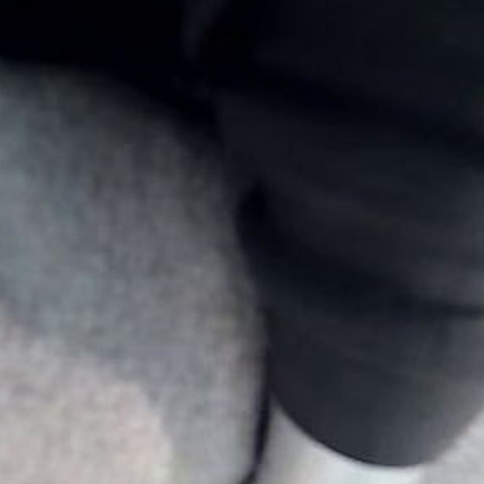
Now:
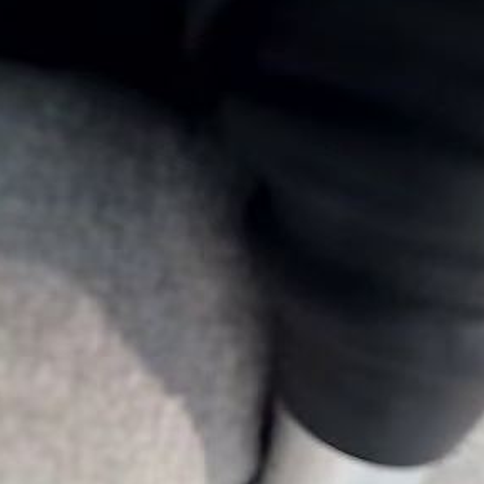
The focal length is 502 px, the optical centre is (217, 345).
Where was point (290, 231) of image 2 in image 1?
on the gripper
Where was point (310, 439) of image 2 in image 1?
moved
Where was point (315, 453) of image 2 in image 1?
moved
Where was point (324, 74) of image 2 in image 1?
on the gripper
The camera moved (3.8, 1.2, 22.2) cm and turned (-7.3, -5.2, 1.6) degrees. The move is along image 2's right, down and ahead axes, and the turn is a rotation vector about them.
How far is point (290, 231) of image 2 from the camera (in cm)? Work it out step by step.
In image 1: it moves with the camera, so can't triangulate
Depth: about 6.7 cm
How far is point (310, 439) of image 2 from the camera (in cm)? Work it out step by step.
In image 1: it moved, so can't triangulate
Depth: about 7.3 cm
